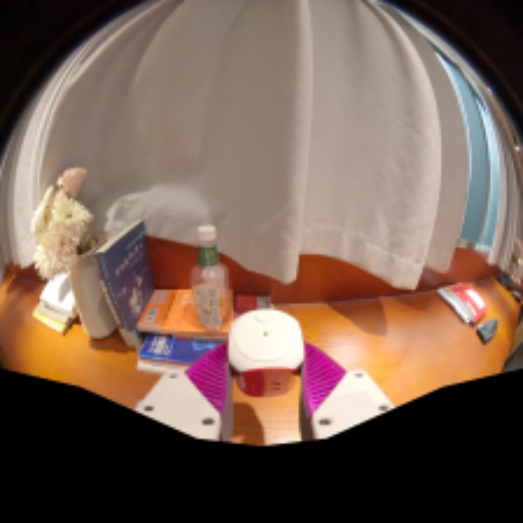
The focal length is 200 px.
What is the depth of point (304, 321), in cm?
49.0
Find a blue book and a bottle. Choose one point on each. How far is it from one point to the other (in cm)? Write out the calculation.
Blue book: pixel (127, 276), depth ≈ 33.9 cm
Bottle: pixel (208, 279), depth ≈ 32.7 cm
Offset in the image plane ≈ 17.9 cm
Depth offset = 33.9 - 32.7 = 1.2 cm
Distance = √(offset in the image plane² + depth offset²) = √(17.9² + 1.2²) = 17.9 cm
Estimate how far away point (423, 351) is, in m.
0.358
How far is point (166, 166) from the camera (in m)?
0.387
